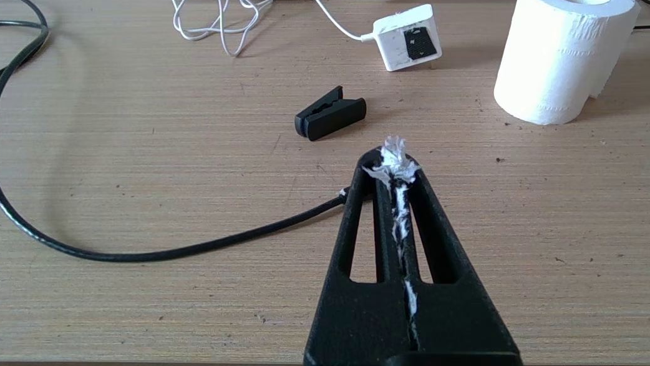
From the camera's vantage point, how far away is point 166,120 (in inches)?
15.50

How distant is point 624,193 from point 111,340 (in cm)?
38.0

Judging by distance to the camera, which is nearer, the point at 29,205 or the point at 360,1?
the point at 29,205

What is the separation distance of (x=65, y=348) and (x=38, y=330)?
26mm

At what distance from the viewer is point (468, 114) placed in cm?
37.4

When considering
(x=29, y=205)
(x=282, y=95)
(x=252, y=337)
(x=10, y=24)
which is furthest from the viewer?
(x=10, y=24)

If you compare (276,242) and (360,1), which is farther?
(360,1)

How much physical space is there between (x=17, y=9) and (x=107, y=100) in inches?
10.85

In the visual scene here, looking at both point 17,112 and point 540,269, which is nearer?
point 540,269

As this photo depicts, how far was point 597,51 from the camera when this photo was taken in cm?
29.3

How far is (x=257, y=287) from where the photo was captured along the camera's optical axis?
27.2 centimetres

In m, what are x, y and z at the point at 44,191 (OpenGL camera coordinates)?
(-0.225, -0.007, -0.341)

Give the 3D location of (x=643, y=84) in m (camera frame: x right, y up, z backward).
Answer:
(0.328, 0.102, -0.391)

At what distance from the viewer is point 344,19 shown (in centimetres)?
50.5

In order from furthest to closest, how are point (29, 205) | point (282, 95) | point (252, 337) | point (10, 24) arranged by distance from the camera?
point (10, 24) → point (282, 95) → point (29, 205) → point (252, 337)

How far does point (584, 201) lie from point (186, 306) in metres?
0.299

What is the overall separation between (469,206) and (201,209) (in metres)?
0.206

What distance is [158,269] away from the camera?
286 millimetres

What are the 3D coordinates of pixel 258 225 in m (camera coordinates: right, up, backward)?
(-0.049, -0.031, -0.306)

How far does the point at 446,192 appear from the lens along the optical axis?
31.3 cm

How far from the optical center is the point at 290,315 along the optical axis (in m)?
0.257

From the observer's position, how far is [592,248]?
27.3cm

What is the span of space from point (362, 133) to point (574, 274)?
199mm
